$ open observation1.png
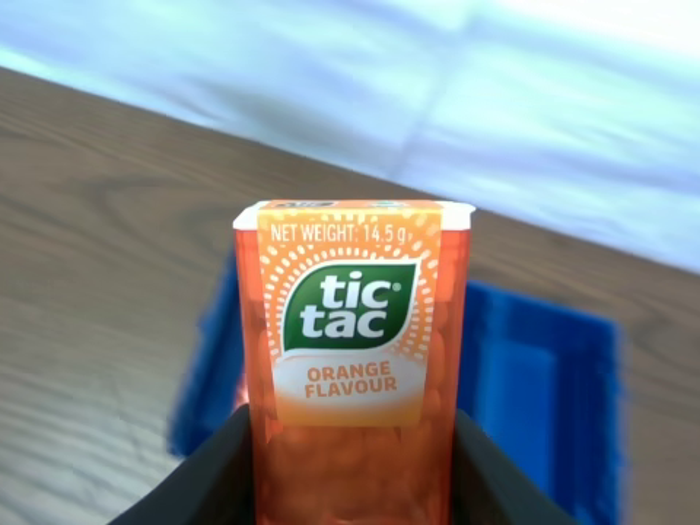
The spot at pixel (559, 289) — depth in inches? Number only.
18.3
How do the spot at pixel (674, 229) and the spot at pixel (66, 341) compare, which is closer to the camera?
spot at pixel (66, 341)
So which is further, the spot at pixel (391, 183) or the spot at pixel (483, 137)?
spot at pixel (391, 183)
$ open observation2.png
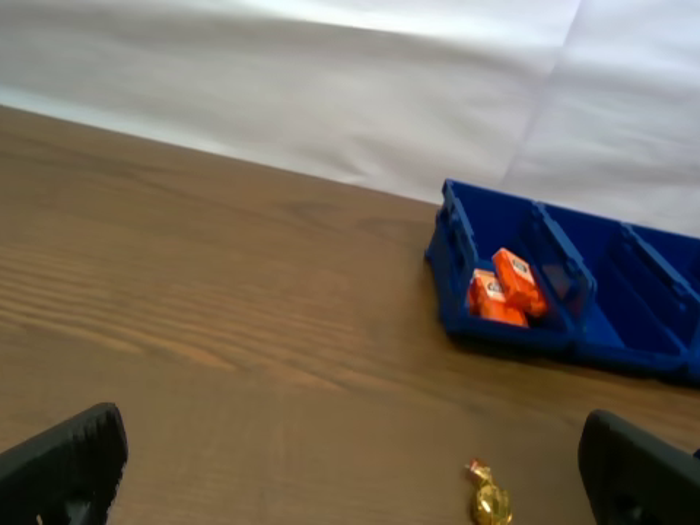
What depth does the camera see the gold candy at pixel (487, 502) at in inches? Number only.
10.4
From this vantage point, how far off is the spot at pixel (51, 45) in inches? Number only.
21.1
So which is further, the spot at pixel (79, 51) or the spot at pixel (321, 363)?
spot at pixel (79, 51)
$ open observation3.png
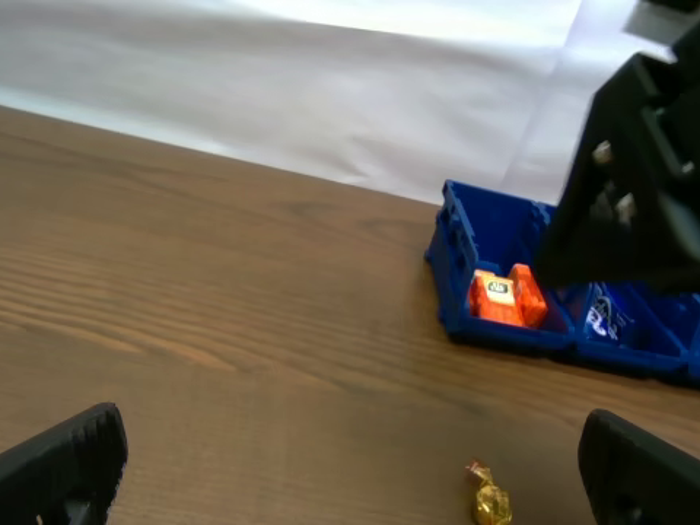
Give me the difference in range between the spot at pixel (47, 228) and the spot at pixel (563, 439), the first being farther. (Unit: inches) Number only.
2.6
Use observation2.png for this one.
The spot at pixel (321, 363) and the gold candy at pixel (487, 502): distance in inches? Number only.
5.4
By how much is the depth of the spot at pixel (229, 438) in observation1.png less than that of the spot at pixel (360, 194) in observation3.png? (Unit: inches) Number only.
20.2
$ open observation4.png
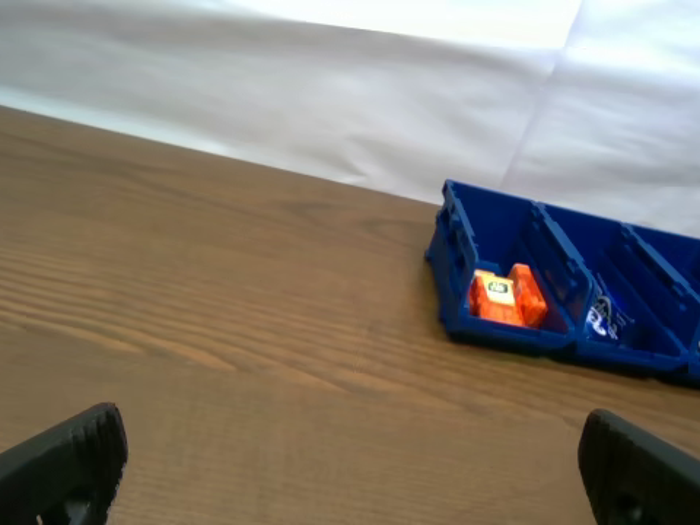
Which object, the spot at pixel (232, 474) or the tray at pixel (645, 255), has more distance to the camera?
tray at pixel (645, 255)
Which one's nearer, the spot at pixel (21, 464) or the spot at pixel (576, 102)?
spot at pixel (21, 464)
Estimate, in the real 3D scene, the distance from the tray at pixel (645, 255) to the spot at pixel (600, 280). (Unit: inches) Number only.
2.2
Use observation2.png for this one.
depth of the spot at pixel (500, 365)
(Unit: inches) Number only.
15.1
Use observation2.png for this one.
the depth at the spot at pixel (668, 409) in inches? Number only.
15.2
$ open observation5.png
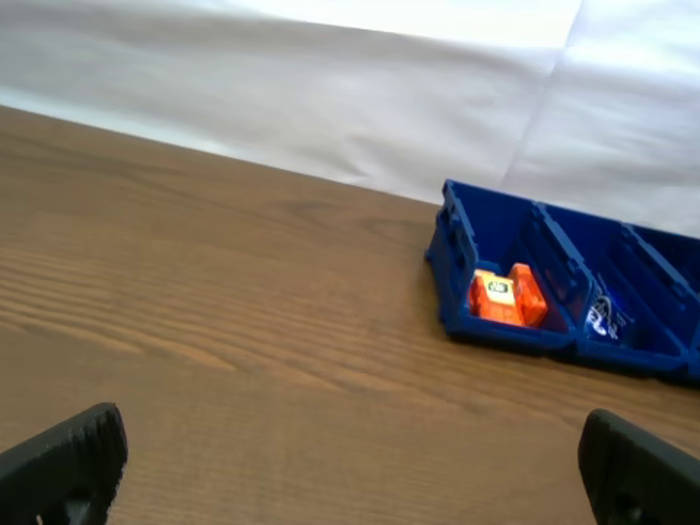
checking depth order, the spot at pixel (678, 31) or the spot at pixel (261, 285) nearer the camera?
spot at pixel (261, 285)
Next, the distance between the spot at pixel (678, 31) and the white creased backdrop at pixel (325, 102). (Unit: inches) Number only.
15.2
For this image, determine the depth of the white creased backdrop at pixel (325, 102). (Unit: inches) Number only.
21.8
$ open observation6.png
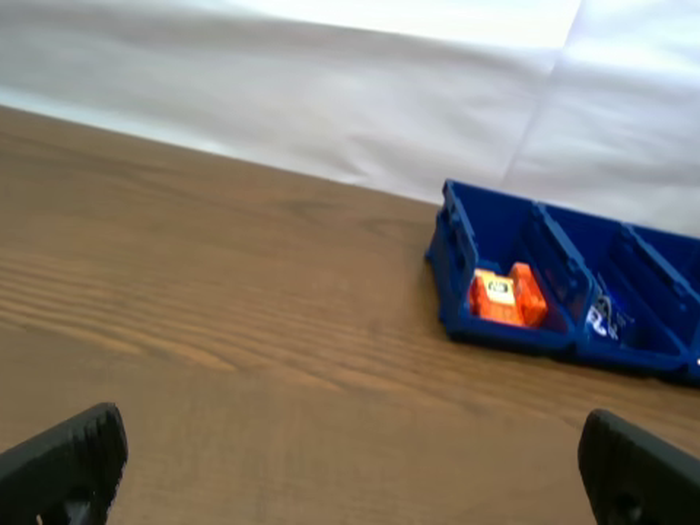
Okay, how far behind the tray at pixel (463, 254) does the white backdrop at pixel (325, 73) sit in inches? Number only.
5.6
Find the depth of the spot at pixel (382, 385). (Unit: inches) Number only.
13.2
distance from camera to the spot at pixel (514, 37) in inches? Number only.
19.9
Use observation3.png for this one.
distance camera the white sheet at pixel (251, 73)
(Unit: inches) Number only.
21.3
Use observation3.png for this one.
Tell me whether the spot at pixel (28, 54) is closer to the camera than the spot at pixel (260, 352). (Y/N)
N
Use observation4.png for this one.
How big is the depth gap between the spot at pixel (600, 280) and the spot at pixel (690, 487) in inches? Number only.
16.7
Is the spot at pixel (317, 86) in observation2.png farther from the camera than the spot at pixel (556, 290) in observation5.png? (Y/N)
Y
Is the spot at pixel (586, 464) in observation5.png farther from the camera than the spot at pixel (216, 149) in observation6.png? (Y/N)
N
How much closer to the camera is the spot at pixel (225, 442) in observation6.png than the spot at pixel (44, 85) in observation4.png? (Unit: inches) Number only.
11.3
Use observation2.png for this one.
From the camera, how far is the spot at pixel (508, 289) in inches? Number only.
16.1
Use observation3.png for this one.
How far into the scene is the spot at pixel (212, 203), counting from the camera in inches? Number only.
19.5
